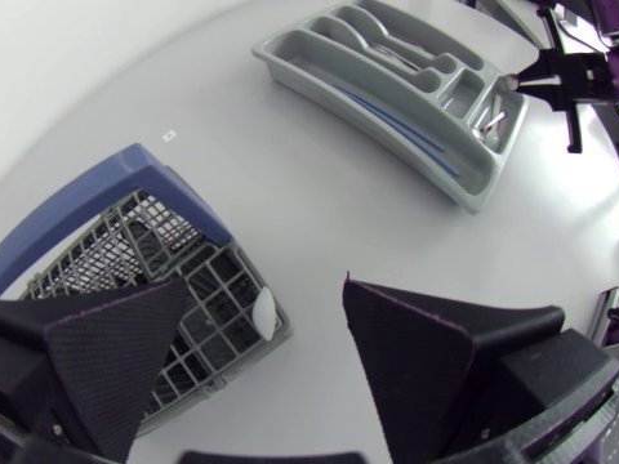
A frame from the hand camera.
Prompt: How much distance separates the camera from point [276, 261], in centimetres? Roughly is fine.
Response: Its depth is about 29 cm.

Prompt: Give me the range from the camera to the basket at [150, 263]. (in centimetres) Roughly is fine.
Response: It's 16 cm away.

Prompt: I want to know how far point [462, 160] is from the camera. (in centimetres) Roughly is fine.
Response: Estimated at 33 cm.

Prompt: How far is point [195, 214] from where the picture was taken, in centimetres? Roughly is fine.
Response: 13 cm, roughly.

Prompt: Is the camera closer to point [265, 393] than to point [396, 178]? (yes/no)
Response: yes

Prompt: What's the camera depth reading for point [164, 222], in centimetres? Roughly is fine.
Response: About 18 cm from the camera.

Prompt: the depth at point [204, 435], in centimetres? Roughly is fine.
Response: 22 cm.

